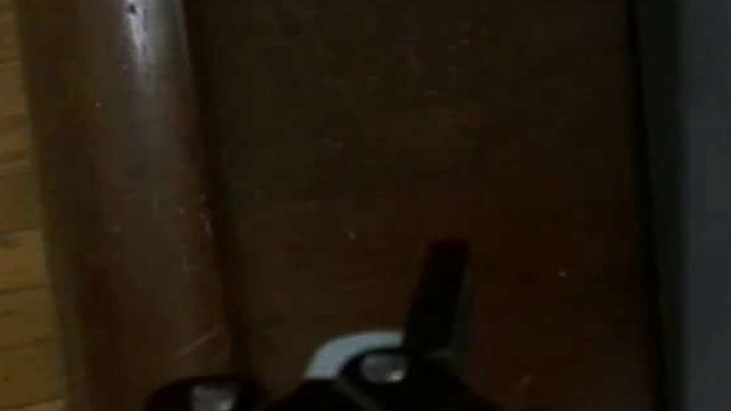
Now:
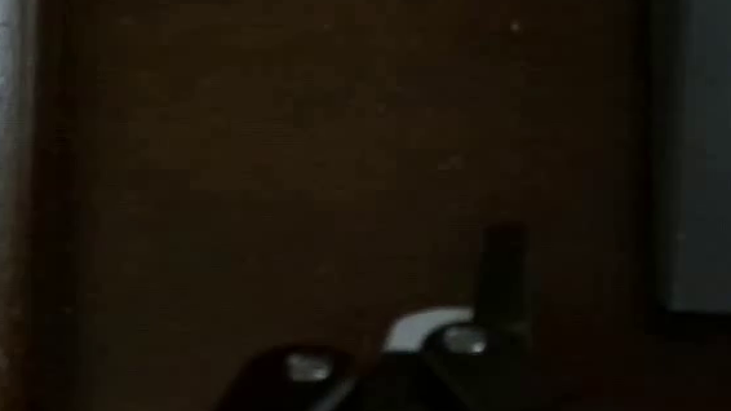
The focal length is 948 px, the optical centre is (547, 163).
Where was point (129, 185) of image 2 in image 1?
out of view
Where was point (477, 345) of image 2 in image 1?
on the gripper
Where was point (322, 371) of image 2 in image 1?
on the gripper
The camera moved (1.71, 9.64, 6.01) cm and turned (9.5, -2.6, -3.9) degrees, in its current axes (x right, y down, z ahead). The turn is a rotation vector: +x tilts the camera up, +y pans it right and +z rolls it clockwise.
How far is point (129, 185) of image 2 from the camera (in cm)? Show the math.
Match in image 1: out of view, so can't triangulate
Depth by eye ≈ 17.1 cm
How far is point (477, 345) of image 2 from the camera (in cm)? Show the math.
Match in image 1: it moves with the camera, so can't triangulate
Depth by eye ≈ 12.0 cm
